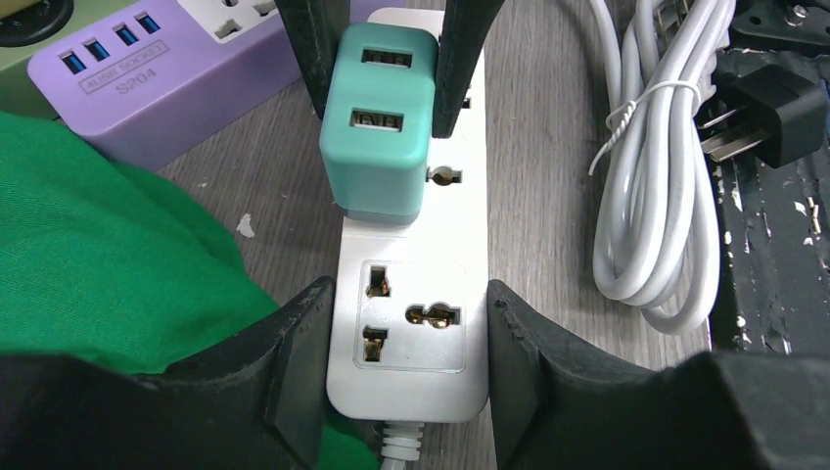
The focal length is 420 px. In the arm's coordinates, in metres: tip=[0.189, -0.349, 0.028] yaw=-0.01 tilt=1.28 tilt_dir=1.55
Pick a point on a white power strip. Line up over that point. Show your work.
White power strip: pixel (407, 359)
Going straight down, the gripper lands at: (407, 288)
Gap right in the picture ≈ 0.000 m
Gap up in the picture ≈ -0.026 m
Picture right, in the arm's axes = (cos(yaw), sin(yaw)) = (cos(-0.01), sin(-0.01)) = (1.000, -0.010)
Picture up, in the arm's axes = (-sin(yaw), cos(yaw)) = (0.010, 1.000)
Move = gap right * picture right + gap up * picture up = 0.000 * (1.000, -0.010) + (-0.026) * (0.010, 1.000) = (0.000, -0.026) m
New position = tip + move = (0.189, -0.349) + (0.000, -0.026) = (0.189, -0.375) m
Length of the move = sqrt(0.000^2 + (-0.026)^2) = 0.026 m
Lined up before the move (within 0.02 m)? 0.026 >= 0.02, so no
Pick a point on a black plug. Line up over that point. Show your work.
Black plug: pixel (773, 100)
Going straight down, the gripper lands at: (407, 288)
Gap right in the picture ≈ 0.144 m
Gap up in the picture ≈ 0.073 m
Picture right, in the arm's axes = (cos(yaw), sin(yaw)) = (cos(-0.01), sin(-0.01)) = (1.000, -0.010)
Picture up, in the arm's axes = (-sin(yaw), cos(yaw)) = (0.010, 1.000)
Move = gap right * picture right + gap up * picture up = 0.144 * (1.000, -0.010) + 0.073 * (0.010, 1.000) = (0.145, 0.072) m
New position = tip + move = (0.189, -0.349) + (0.145, 0.072) = (0.334, -0.277) m
Length of the move = sqrt(0.145^2 + 0.072^2) = 0.162 m
Lined up before the move (within 0.02 m)? 0.162 >= 0.02, so no
